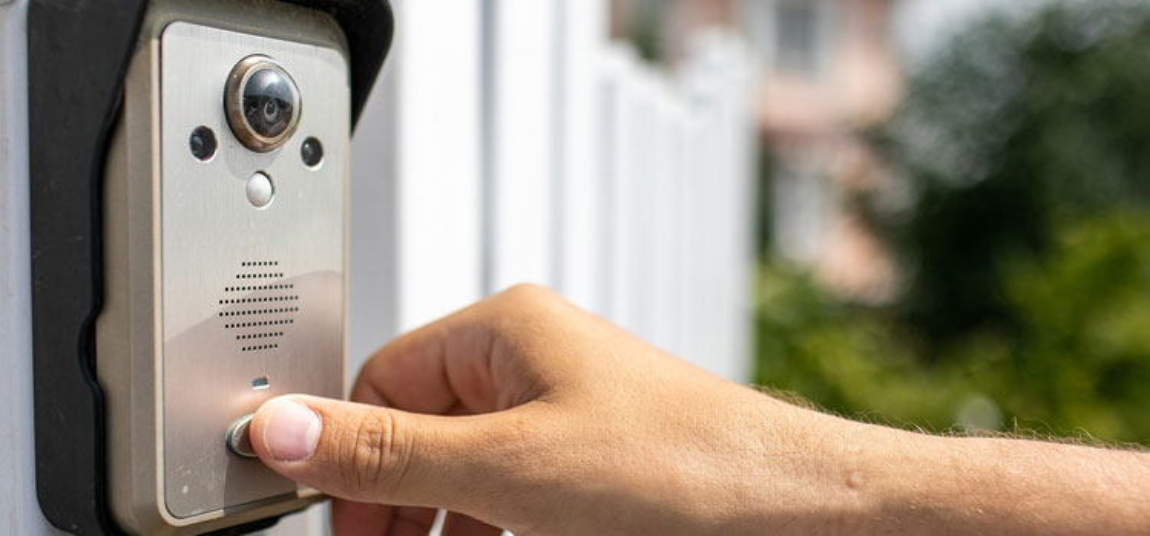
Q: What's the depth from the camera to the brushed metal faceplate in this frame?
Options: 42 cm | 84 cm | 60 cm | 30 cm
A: 42 cm
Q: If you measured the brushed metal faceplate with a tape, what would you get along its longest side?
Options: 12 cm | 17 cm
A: 12 cm
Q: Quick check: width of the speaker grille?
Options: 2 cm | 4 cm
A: 2 cm
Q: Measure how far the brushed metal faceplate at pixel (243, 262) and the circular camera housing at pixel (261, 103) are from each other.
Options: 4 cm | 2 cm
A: 4 cm
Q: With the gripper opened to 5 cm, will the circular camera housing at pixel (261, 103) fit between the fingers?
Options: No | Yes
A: Yes
